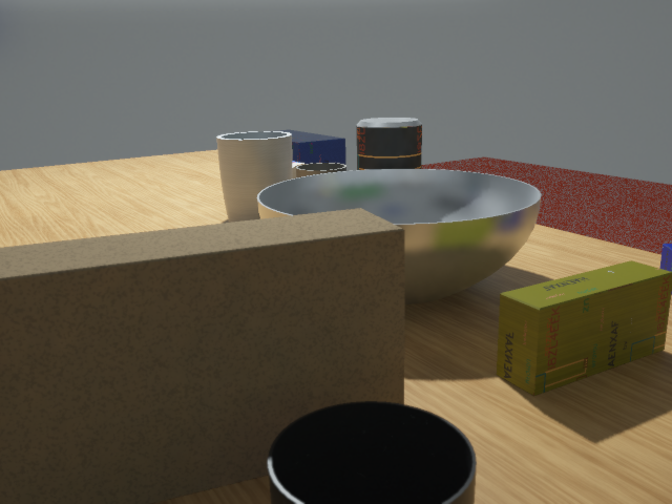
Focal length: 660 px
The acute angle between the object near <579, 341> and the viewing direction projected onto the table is 61 degrees.
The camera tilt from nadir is 74 degrees.
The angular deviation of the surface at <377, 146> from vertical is 0 degrees.
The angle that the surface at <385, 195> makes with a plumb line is 21 degrees.
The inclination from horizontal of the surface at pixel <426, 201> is 65 degrees.
